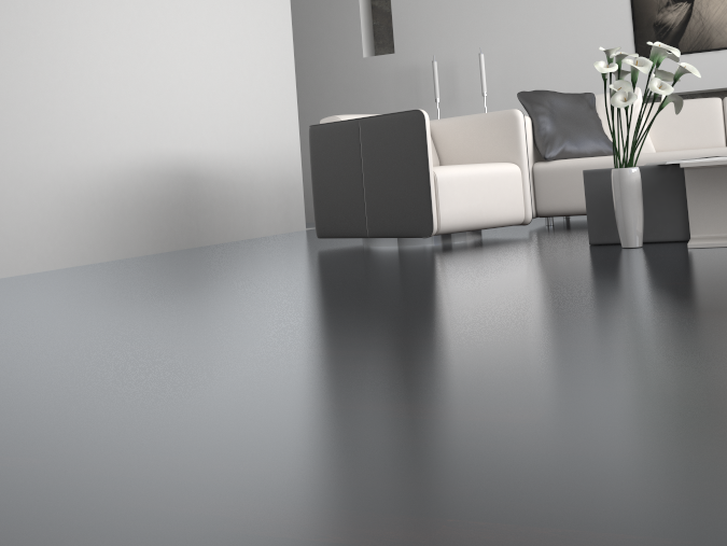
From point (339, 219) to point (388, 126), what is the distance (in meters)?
0.61

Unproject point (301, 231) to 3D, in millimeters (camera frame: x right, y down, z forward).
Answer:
(-479, -323, 7286)

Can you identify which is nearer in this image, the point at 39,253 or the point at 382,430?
the point at 382,430

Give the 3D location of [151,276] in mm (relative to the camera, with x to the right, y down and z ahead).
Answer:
(-890, 13, 3992)

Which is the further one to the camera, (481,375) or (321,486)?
(481,375)

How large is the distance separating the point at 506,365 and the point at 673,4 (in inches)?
260

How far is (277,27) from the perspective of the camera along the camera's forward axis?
701 cm

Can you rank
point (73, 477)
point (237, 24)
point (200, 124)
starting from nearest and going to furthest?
point (73, 477)
point (200, 124)
point (237, 24)

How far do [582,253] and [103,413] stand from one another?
99.1 inches

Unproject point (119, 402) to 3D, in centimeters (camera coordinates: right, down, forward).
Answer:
(-39, 20, 155)

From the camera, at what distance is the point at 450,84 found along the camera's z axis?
8.23 m

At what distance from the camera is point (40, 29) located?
468 centimetres

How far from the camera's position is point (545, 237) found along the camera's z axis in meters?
4.69

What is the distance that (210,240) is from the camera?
242 inches

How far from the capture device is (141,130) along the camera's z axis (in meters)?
5.46

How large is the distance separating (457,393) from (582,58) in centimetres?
681

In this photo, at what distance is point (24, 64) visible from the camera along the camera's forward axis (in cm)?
458

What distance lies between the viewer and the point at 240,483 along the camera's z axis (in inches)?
43.0

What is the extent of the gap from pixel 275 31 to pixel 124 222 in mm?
2361

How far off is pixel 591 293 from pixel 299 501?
1.62 meters

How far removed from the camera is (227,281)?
351 centimetres

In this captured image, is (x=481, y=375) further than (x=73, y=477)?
Yes

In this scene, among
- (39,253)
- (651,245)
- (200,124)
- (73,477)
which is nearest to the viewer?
(73,477)
